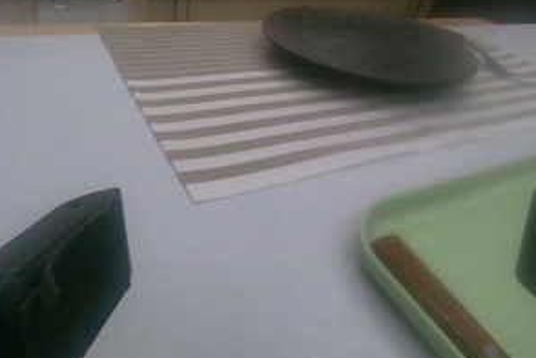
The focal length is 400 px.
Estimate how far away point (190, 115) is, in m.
0.268
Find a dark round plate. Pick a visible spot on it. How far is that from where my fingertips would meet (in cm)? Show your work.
Where the fingertips would meet: pixel (315, 202), depth ~ 11.2 cm
Dark round plate: pixel (378, 46), depth ~ 41.5 cm
Ahead = object depth - fingertip depth = 41.5 - 11.2 = 30.3 cm
Right of the fingertips ~ 9.3 cm
Down from the fingertips ~ -15.9 cm
Total distance = sqrt(ahead**2 + right**2 + down**2) = sqrt(30.3**2 + 9.3**2 + (-15.9)**2) = 35.5 cm
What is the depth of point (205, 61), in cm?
34.7
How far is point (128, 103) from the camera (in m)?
0.271
